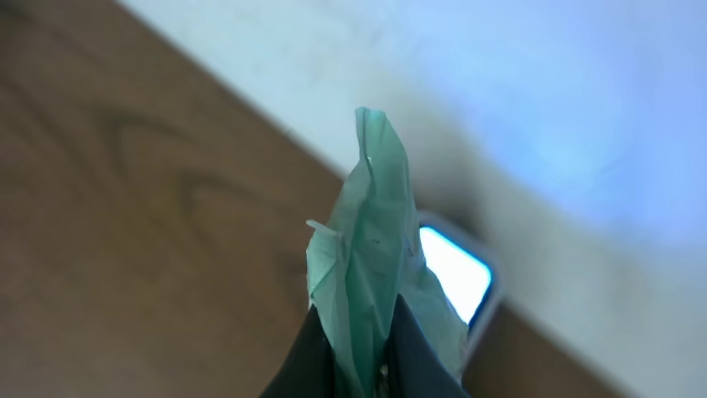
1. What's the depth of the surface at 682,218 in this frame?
7.4 in
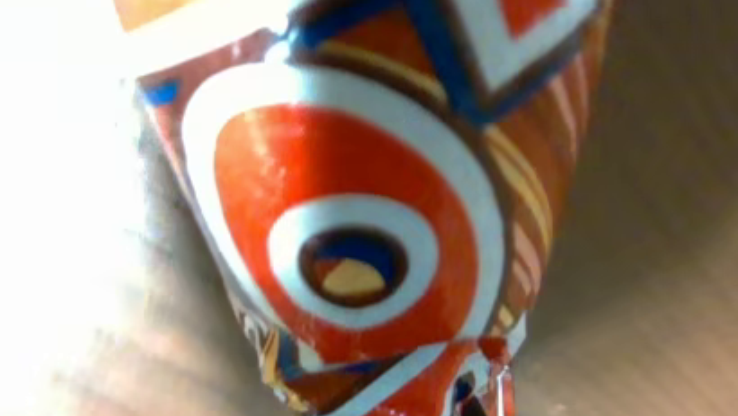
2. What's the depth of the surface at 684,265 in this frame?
3.8 in
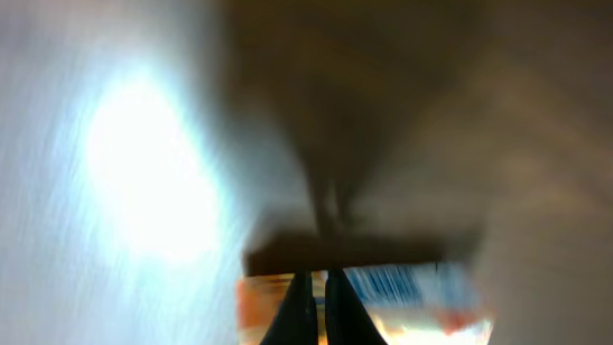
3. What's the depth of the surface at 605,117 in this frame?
4.2 in
